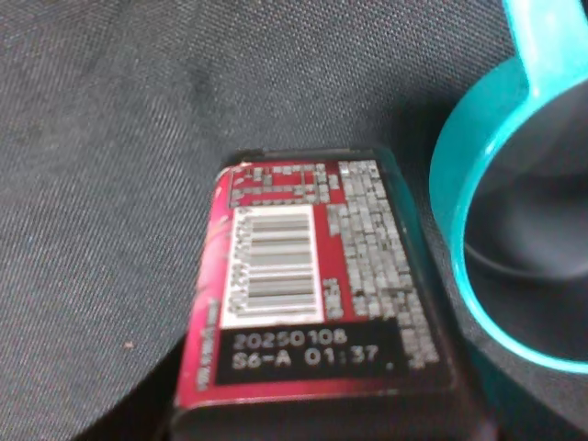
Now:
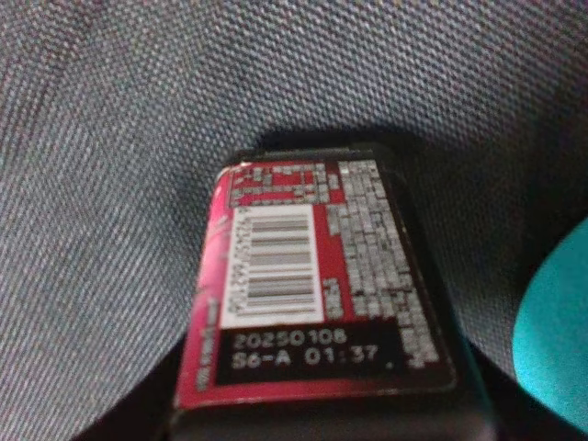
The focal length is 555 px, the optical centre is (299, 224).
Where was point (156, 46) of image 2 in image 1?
out of view
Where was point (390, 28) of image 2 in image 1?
out of view
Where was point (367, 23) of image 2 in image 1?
out of view
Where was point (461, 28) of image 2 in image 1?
out of view
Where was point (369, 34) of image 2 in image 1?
out of view
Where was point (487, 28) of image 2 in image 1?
out of view
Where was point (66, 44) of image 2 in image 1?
out of view
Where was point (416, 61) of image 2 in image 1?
out of view
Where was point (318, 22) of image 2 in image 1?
out of view
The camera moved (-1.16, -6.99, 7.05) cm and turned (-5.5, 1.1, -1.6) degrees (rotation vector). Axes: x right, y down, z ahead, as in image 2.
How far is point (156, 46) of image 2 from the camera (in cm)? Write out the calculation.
Match in image 1: out of view, so can't triangulate
Depth ≈ 13.1 cm
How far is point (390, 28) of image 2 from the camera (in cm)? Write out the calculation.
Match in image 1: out of view, so can't triangulate
Depth ≈ 12.8 cm
